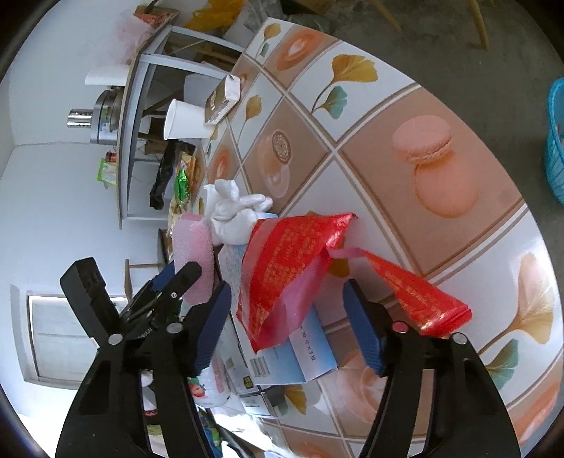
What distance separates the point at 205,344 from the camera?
0.073 meters

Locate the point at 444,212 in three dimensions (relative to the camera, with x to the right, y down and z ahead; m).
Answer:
(0.075, -0.009, 0.084)

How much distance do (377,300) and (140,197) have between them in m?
1.820

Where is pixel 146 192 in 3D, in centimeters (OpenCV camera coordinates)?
(-114.8, -31.9, 146.9)

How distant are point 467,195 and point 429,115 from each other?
51 mm

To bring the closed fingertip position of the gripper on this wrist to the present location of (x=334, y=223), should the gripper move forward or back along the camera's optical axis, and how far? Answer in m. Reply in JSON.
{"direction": "back", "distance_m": 0.020}

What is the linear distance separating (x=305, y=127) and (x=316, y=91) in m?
0.033

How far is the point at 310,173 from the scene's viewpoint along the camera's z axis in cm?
15.1

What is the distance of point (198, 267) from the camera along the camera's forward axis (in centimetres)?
19.3

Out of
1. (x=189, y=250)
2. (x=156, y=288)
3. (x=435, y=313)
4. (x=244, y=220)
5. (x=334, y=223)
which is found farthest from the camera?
(x=156, y=288)

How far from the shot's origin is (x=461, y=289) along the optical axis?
74 mm

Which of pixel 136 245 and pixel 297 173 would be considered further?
pixel 136 245

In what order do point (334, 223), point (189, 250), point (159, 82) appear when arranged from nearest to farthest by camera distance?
1. point (334, 223)
2. point (189, 250)
3. point (159, 82)

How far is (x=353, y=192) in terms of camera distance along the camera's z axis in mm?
123

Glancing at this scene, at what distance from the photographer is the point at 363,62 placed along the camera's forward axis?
0.395ft

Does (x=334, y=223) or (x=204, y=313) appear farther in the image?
(x=334, y=223)

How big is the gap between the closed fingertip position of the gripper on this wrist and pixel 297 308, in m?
0.021

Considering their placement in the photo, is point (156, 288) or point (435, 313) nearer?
point (435, 313)

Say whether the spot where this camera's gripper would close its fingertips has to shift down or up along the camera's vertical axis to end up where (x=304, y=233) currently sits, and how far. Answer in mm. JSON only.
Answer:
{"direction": "up", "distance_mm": 36}

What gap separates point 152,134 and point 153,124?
0.173m

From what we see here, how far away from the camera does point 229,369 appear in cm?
19.9

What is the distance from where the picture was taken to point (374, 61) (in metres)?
0.115

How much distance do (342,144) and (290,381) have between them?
0.512ft

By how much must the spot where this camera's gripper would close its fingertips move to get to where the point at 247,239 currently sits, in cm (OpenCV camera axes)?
(-2.9, -3.1, 2.2)

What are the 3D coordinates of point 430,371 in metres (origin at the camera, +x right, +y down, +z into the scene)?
(0.073, 0.072, 0.076)

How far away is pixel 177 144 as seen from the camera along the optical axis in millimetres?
1185

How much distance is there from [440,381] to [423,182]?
9.1 centimetres
